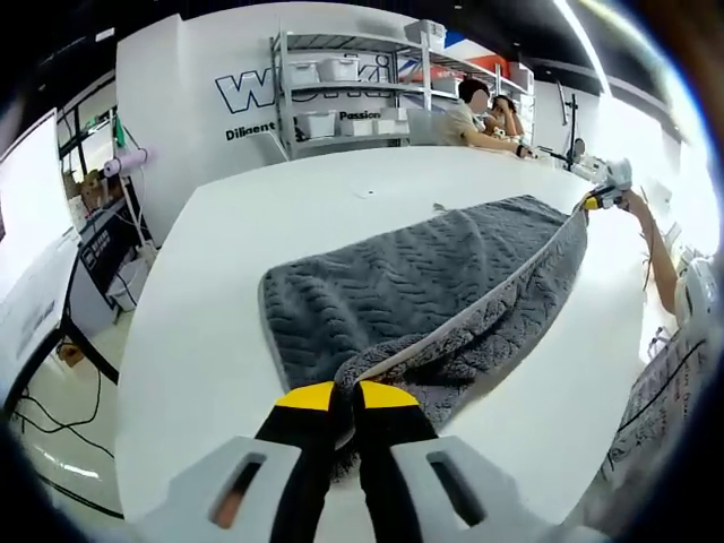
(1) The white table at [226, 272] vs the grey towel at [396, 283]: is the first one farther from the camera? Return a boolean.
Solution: true
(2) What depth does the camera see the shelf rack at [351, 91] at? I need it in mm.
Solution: approx. 2262 millimeters
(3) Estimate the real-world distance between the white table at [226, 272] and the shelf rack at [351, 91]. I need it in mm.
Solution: approx. 2929 millimeters
